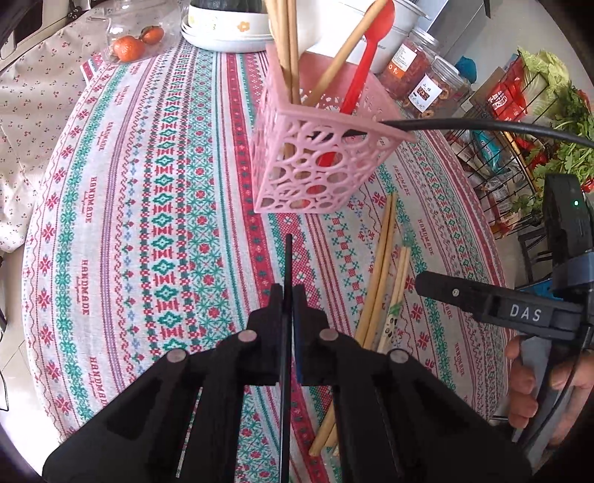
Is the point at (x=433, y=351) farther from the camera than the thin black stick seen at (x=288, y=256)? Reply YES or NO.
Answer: YES
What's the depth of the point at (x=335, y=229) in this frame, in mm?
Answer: roughly 181 mm
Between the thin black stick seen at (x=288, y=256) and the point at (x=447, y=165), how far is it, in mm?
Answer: roughly 311 mm
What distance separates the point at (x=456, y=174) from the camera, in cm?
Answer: roughly 27.8 cm
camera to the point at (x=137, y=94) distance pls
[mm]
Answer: roughly 179 mm
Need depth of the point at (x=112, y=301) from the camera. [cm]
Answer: roughly 11.5 cm
